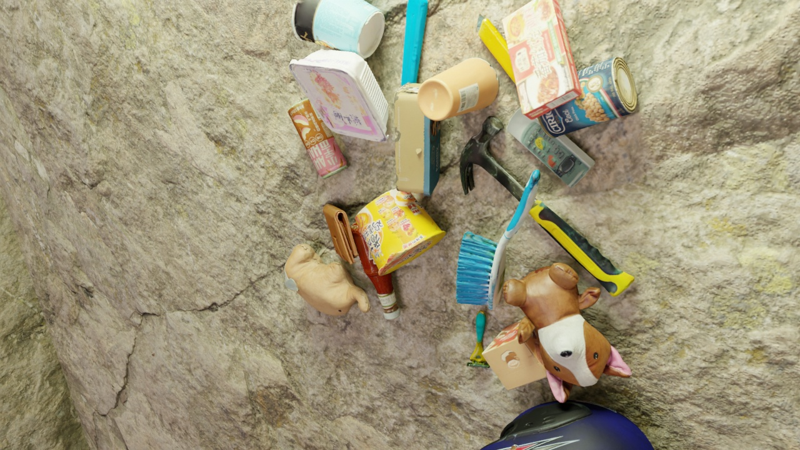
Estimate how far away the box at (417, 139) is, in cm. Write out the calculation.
Edges: (417, 83), (417, 193)
Physical size: about 17.7 cm
Size in the image = 193 - 83 = 110 px
Focal length: about 570 px
Distance from the camera = focal length * physical size / size in the image = 570 * 17.7 / 110 = 91.7 cm
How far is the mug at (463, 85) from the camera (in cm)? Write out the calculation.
Edges: (421, 110), (496, 73)
Physical size: about 12.1 cm
Size in the image = sqrt((496 - 421)^2 + (110 - 73)^2) = 84 px
Distance from the camera = focal length * physical size / size in the image = 570 * 12.1 / 84 = 82.1 cm
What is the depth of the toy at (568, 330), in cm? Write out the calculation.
Edges: (541, 267), (586, 386)
Physical size: about 19.2 cm
Size in the image = sqrt((586 - 541)^2 + (386 - 267)^2) = 127 px
Distance from the camera = focal length * physical size / size in the image = 570 * 19.2 / 127 = 86.2 cm
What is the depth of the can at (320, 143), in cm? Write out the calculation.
Edges: (299, 102), (336, 173)
Physical size: about 15.0 cm
Size in the image = sqrt((336 - 299)^2 + (173 - 102)^2) = 80 px
Distance from the camera = focal length * physical size / size in the image = 570 * 15.0 / 80 = 106.9 cm
